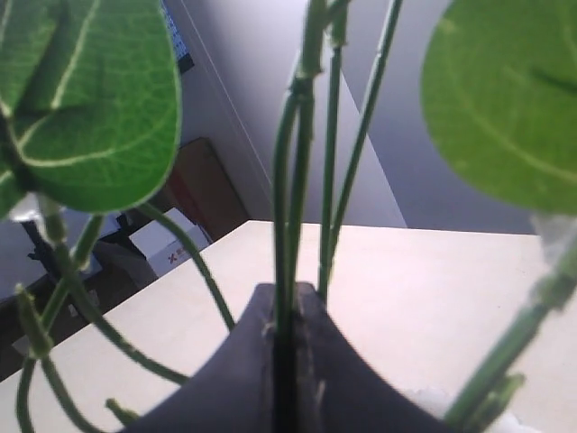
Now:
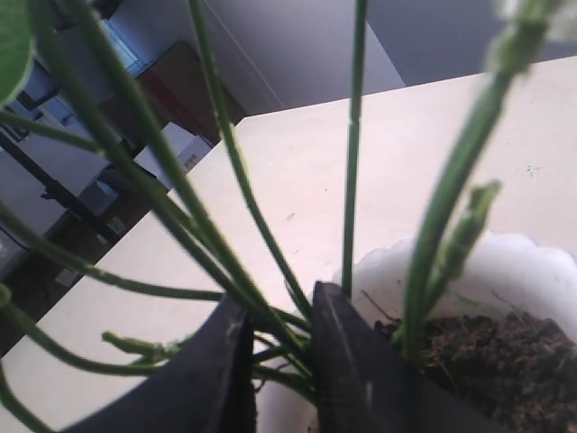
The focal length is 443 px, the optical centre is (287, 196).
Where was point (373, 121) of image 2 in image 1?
[371, 254]
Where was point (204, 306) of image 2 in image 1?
hidden
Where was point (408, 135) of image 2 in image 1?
[403, 277]
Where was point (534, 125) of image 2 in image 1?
[522, 296]
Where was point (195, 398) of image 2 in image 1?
on the gripper
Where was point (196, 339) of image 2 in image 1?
on the gripper
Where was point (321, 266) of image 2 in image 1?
hidden
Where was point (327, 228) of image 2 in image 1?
hidden
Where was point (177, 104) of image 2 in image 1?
[184, 192]
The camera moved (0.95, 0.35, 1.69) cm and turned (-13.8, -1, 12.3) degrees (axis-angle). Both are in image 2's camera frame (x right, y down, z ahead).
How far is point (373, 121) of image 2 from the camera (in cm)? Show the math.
In image 1: (371, 254)
Lens distortion: small
Corrected for the turn = (371, 254) rotated by (13.8, 1, -12.3) degrees = (378, 127)
Shift in y = 127 − 121 = 6 px, too small to triangulate
Depth ≈ 45.8 cm
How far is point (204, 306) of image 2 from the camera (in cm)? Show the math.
In image 1: hidden, so can't triangulate
Depth ≈ 38.8 cm
